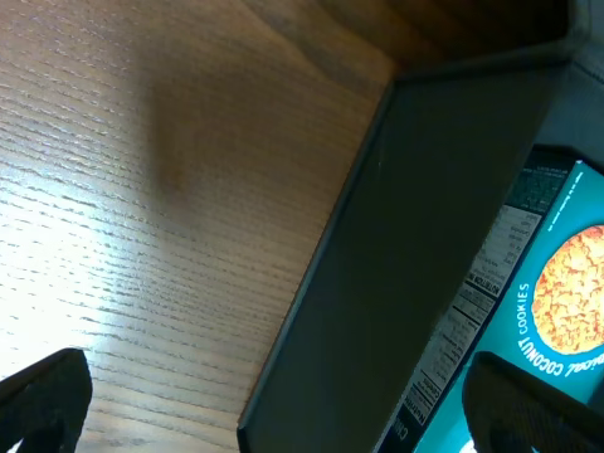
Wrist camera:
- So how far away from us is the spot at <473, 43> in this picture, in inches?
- 7.2 inches
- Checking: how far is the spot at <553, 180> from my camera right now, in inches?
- 6.6 inches
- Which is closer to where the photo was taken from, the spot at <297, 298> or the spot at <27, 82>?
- the spot at <27, 82>
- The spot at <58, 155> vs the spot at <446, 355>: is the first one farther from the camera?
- no
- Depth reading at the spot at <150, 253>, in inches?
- 6.5 inches
